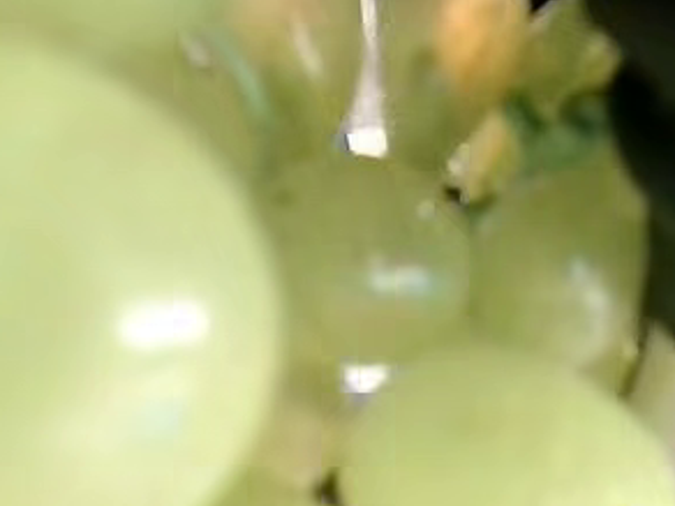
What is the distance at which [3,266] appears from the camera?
0.227ft

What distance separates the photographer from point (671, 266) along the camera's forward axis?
0.088m

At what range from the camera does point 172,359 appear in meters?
0.072

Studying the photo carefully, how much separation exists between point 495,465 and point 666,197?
0.116 ft

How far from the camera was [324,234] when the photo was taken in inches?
3.58

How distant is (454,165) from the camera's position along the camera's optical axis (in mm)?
111

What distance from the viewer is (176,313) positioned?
7.2cm

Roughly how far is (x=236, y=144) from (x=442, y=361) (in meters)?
0.035

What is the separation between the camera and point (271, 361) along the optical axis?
79mm

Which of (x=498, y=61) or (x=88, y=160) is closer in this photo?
(x=88, y=160)

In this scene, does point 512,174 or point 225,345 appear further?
point 512,174

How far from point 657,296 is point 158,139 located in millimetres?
64

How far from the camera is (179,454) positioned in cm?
7.3

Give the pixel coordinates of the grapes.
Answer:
(10, 331)

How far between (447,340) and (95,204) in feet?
0.140

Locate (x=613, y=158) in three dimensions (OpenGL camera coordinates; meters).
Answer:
(0.036, 0.013, -0.090)

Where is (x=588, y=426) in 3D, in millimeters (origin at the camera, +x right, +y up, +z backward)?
(29, -20, -79)
